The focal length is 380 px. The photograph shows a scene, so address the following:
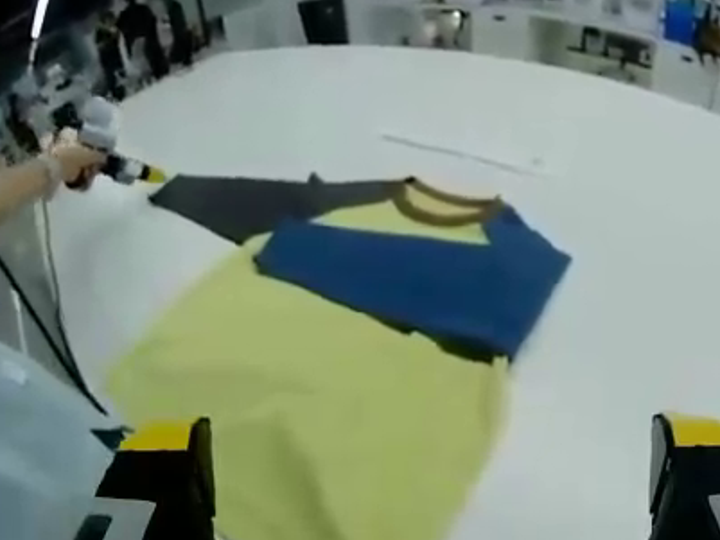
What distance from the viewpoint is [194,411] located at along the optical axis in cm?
30.6

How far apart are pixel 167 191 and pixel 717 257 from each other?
848 mm

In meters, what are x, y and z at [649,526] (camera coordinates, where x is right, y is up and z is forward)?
(0.188, -0.186, 0.161)

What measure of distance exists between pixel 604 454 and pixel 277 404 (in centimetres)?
25.9

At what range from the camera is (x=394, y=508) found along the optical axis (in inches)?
8.78

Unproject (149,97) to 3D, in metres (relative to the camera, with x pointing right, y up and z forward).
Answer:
(-0.942, 0.711, 1.346)

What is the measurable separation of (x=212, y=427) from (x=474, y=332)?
0.787ft

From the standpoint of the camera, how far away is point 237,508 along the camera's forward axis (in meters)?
0.239

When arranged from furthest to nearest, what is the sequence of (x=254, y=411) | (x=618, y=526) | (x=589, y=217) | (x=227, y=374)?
1. (x=589, y=217)
2. (x=227, y=374)
3. (x=254, y=411)
4. (x=618, y=526)

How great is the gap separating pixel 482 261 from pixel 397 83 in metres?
0.628

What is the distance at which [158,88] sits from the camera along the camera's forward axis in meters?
1.457

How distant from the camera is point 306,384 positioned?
1.014 feet

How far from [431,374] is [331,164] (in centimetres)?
38.6

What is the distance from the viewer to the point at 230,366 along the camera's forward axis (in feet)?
1.096

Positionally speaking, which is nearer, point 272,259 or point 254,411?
point 254,411

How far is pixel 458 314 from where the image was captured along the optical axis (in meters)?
0.323

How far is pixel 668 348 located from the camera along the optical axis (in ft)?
0.828

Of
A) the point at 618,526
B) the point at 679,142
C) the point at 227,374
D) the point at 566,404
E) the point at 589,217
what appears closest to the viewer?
the point at 618,526

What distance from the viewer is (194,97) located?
43.51 inches

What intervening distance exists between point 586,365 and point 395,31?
323.5cm

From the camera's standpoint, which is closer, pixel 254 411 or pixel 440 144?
pixel 254 411

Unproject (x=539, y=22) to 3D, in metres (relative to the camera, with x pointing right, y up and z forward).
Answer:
(1.071, 1.593, 1.847)

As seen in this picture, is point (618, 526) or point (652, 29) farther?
point (652, 29)
